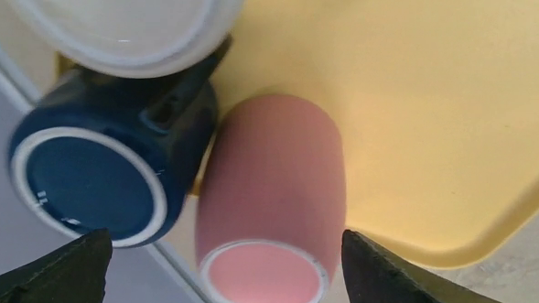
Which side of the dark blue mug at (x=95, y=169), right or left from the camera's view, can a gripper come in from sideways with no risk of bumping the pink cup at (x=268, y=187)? Left
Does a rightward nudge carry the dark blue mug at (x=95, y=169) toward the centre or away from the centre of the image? Toward the centre
